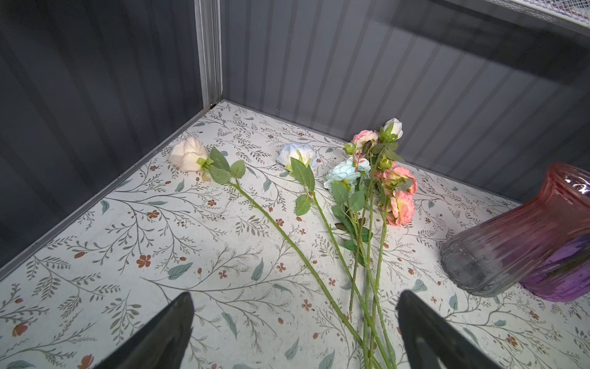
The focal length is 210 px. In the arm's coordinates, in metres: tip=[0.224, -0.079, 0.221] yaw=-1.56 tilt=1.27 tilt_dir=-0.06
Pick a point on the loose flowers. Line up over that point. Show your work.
Loose flowers: at (360, 197)
Going straight down, the gripper lands: below the picture
Error right in the picture ≈ 0.157 m
Error up in the picture ≈ 0.219 m
Picture right, in the arm's axes = (cos(yaw), sin(yaw)) = (cos(-1.56), sin(-1.56)) = (0.011, -1.000)
Picture up, in the arm's axes = (-sin(yaw), cos(yaw)) = (1.000, 0.011)
Move = error right × picture right + error up × picture up = 0.157 × (0.011, -1.000) + 0.219 × (1.000, 0.011) = (0.221, -0.155) m
Goal = tip + move = (0.224, -0.079) + (0.221, -0.155) = (0.445, -0.234) m
Distance to move = √(0.221² + (-0.155)²) = 0.270 m
Lined up to begin with (within 0.02 m)? 0.270 ≥ 0.02, so no
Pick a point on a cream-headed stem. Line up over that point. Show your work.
Cream-headed stem: at (188, 153)
Going straight down, the gripper lands: below the picture
Error right in the picture ≈ -0.159 m
Error up in the picture ≈ 0.279 m
Picture right, in the arm's axes = (cos(yaw), sin(yaw)) = (cos(-1.56), sin(-1.56)) = (0.011, -1.000)
Picture up, in the arm's axes = (-sin(yaw), cos(yaw)) = (1.000, 0.011)
Move = error right × picture right + error up × picture up = -0.159 × (0.011, -1.000) + 0.279 × (1.000, 0.011) = (0.277, 0.162) m
Goal = tip + move = (0.224, -0.079) + (0.277, 0.162) = (0.501, 0.083) m
Distance to move = √(0.277² + 0.162²) = 0.321 m
Lined up to begin with (within 0.02 m)? 0.321 ≥ 0.02, so no
